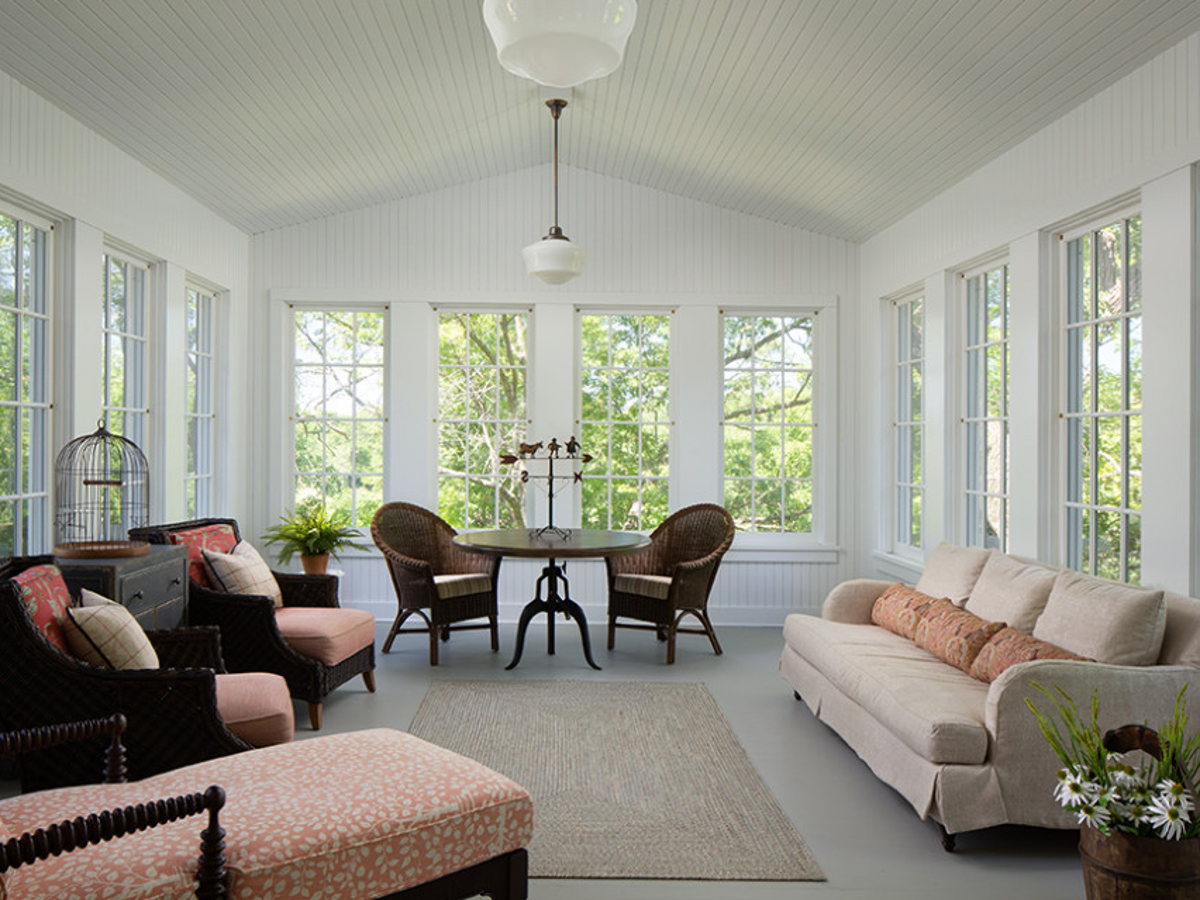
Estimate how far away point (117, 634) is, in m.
3.410
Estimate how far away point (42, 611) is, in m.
3.444
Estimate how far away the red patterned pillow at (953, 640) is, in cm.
427.7
